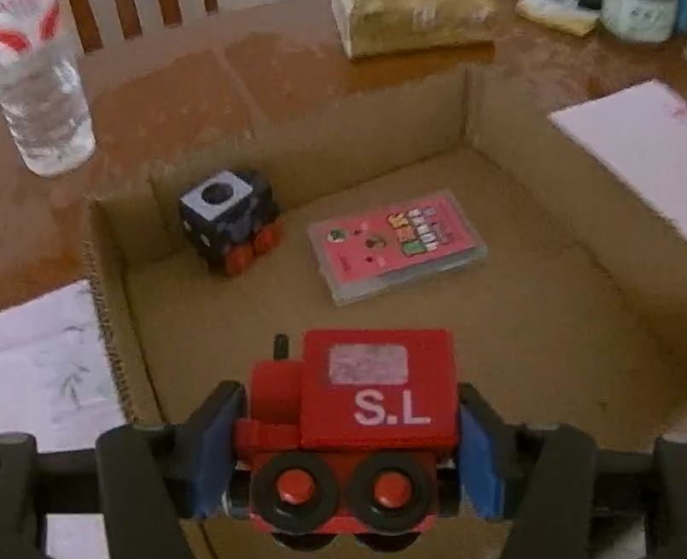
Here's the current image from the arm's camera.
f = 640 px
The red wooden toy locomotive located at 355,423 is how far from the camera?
The depth is 13.1 cm.
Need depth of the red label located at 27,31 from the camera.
About 35.3 cm from the camera.
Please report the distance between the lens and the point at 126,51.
The camera is 54.5 cm from the point at 126,51.
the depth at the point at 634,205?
It's roughly 28.6 cm from the lens.
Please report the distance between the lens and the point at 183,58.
Approximately 53.0 cm.
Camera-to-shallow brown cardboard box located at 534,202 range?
It's roughly 36.9 cm from the lens.
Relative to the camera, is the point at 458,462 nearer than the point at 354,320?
Yes.
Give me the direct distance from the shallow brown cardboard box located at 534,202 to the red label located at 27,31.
34.0 cm
